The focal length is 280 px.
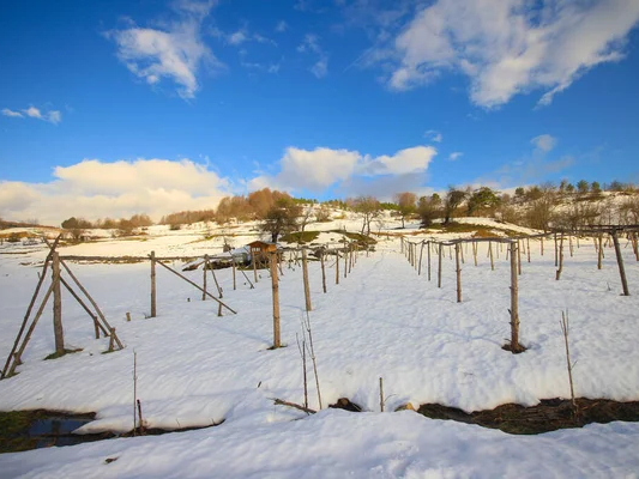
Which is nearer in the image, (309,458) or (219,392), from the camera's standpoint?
(309,458)

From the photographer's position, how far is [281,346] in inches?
341

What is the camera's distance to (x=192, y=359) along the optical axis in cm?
835

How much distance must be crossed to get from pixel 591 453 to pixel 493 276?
16.2 m

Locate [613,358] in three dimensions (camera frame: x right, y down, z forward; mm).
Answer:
(6734, 2739, 6123)

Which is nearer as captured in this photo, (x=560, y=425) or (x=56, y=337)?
(x=560, y=425)

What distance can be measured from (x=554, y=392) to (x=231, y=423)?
6292 millimetres

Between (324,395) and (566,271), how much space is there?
18644 millimetres

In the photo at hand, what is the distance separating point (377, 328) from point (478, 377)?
383cm

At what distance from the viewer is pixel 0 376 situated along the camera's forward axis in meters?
8.61

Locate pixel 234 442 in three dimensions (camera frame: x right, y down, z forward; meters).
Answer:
(-1.23, 2.97, 4.19)

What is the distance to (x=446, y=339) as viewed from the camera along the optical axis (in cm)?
806

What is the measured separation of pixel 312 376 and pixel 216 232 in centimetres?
7054

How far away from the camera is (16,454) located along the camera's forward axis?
15.3 ft

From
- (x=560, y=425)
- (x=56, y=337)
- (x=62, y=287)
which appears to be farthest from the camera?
(x=62, y=287)

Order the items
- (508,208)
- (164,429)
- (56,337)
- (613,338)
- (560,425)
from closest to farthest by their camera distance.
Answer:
1. (560,425)
2. (164,429)
3. (613,338)
4. (56,337)
5. (508,208)

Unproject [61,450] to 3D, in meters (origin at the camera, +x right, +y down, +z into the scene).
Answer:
(-3.90, 3.23, 4.51)

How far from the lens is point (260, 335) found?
9.83 m

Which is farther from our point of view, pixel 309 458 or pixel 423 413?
pixel 423 413

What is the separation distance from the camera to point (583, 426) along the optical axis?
4.35m

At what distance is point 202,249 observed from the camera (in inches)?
1965

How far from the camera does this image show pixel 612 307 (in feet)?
30.7

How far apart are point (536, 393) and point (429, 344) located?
2695mm
